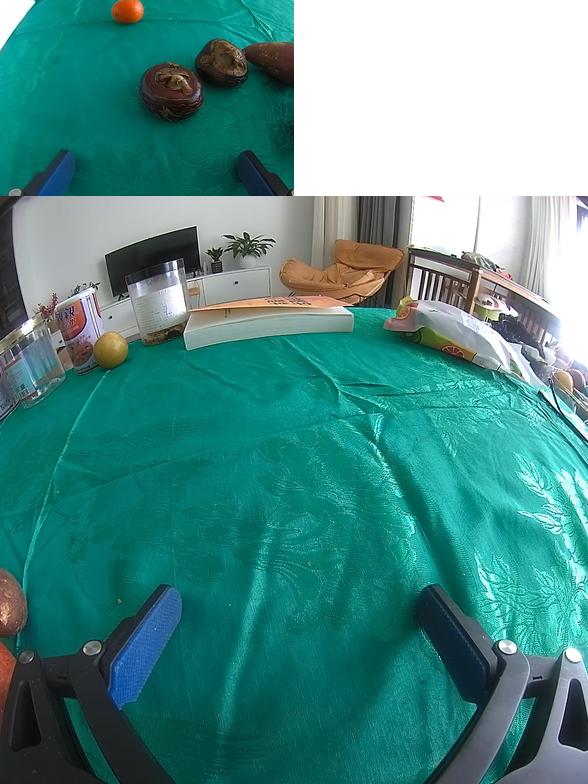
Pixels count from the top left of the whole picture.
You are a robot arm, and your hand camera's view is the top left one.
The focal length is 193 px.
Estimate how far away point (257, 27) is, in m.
0.202
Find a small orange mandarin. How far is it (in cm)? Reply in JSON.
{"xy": [127, 10], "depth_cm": 18.2}
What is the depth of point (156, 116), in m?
0.126
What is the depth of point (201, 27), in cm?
19.6
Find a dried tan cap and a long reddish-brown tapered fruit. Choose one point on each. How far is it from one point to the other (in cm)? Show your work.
Dried tan cap: at (171, 92), depth ≈ 11.8 cm
Long reddish-brown tapered fruit: at (286, 62), depth ≈ 13.0 cm
Offset across the image ≈ 10.1 cm
Depth offset = 13.0 - 11.8 = 1.2 cm
Total distance = sqrt(offset across the image^2 + depth offset^2) = sqrt(10.1^2 + 1.2^2) = 10.2 cm
